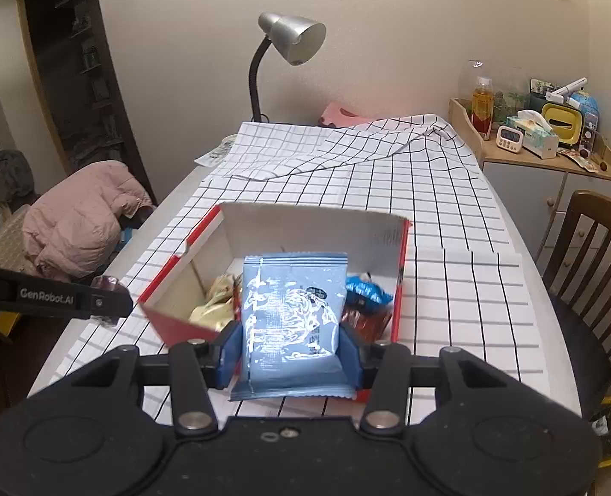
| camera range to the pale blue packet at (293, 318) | 143 mm |
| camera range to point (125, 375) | 70 mm |
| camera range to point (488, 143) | 766 mm |
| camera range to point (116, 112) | 2390 mm |
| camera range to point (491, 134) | 805 mm |
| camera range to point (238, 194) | 707 mm |
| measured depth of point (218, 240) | 478 mm |
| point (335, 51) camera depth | 902 mm |
